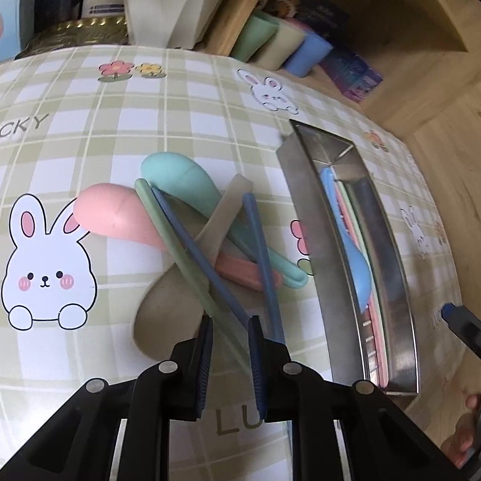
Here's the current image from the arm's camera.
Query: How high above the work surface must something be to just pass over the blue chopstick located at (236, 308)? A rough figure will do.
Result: 0.02 m
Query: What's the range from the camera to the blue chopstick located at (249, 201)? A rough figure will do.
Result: 0.16 m
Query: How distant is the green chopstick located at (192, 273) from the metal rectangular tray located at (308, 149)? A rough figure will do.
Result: 0.19 m
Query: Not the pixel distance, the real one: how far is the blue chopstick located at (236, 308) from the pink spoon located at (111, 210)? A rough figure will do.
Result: 0.09 m
